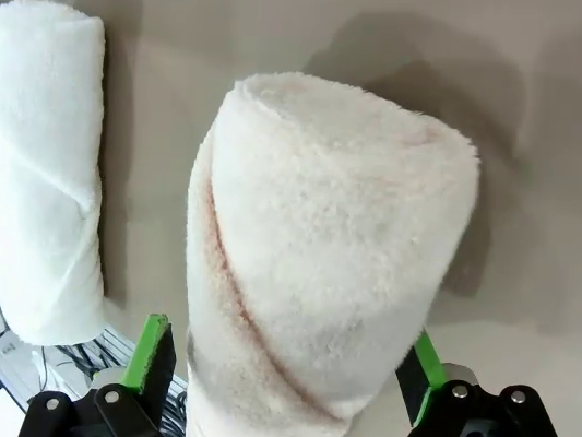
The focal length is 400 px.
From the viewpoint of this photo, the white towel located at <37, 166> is 16.3 cm away.
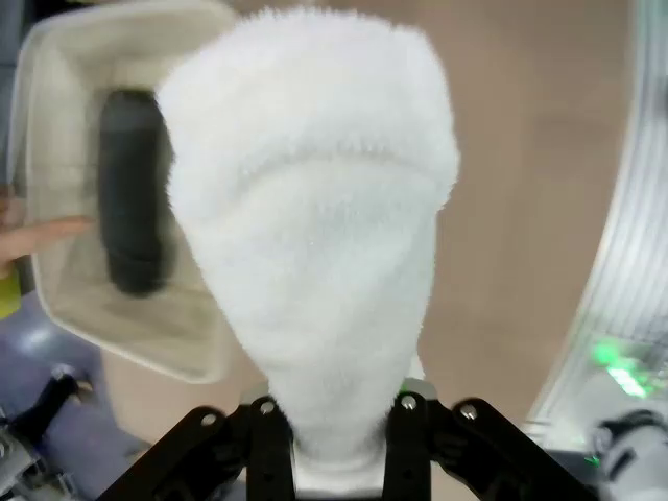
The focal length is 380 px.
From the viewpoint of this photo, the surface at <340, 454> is 10.6 cm away.
